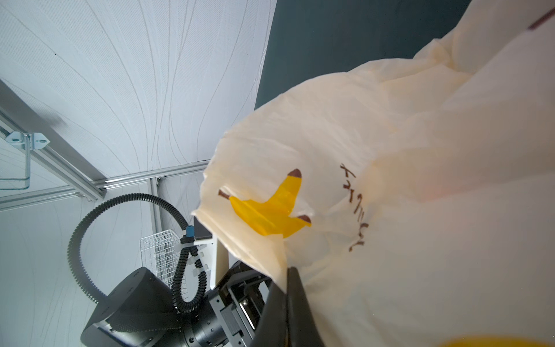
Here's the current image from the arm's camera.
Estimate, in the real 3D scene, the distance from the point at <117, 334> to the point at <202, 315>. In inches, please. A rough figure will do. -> Estimated: 3 inches.
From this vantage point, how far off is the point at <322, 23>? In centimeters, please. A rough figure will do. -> It's roughly 32 centimeters from the lens.
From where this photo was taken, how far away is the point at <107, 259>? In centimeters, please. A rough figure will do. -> Maybe 67 centimeters.
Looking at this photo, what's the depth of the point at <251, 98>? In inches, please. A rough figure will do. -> The depth is 26 inches.
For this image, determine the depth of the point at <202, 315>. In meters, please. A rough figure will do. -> Depth: 0.22 meters.
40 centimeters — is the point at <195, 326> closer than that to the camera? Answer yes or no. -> yes
